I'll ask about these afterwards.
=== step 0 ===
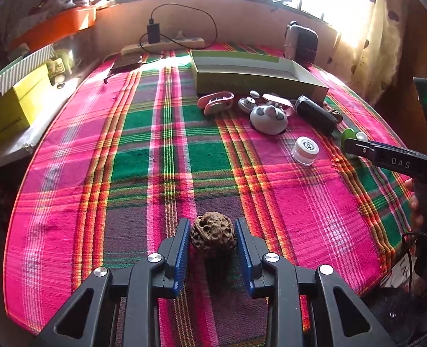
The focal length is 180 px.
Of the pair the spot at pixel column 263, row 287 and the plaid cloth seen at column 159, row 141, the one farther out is the plaid cloth seen at column 159, row 141.
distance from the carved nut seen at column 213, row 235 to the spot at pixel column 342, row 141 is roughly 8.6 inches
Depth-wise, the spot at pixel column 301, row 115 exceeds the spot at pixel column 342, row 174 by 2.4 inches.
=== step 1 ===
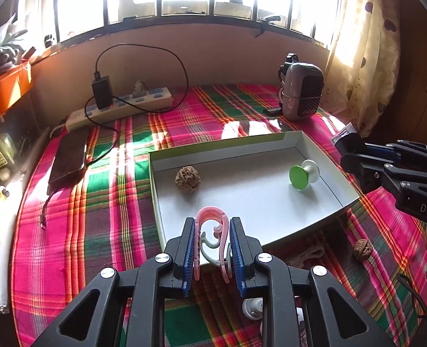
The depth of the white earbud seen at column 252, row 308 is 4.6 inches.
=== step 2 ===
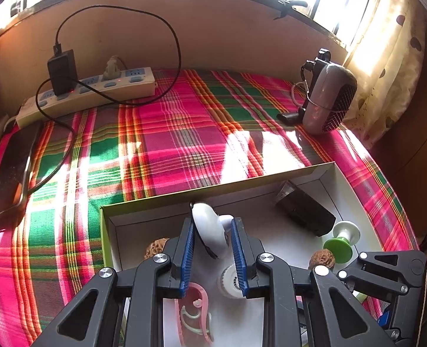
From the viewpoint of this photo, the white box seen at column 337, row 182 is 7.1 inches away.
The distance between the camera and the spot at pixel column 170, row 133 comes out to 8.2 inches.
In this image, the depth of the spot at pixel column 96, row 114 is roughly 8.2 inches.
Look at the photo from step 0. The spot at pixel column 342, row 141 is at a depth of 7.9 inches.
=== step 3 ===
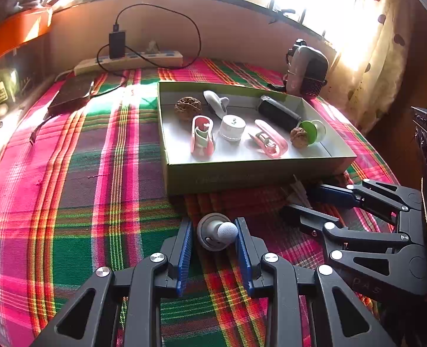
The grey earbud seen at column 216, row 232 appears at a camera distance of 4.0 inches.
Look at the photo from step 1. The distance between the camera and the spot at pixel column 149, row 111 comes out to 13.7 inches.
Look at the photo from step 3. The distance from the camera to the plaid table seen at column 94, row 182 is 5.2 inches.
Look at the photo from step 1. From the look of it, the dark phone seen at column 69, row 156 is 9.3 inches from the camera.
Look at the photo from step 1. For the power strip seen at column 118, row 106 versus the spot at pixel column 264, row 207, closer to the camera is the spot at pixel column 264, row 207.
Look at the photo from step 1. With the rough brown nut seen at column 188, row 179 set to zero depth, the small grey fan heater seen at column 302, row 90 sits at 4.3 inches.
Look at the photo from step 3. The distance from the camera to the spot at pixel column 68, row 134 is 6.4 inches.
